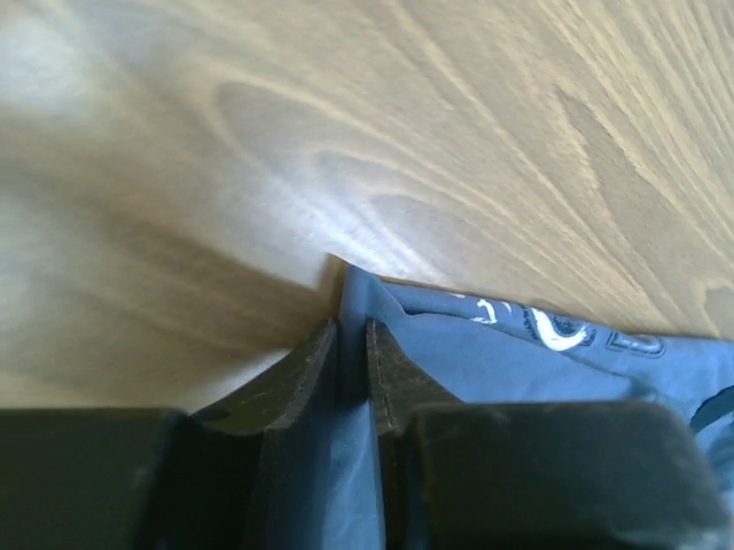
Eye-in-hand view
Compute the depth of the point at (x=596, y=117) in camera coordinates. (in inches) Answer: 7.4
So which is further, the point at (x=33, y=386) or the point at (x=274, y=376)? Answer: point at (x=33, y=386)
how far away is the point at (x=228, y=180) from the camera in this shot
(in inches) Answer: 5.0
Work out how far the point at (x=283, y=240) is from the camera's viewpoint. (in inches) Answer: 5.5
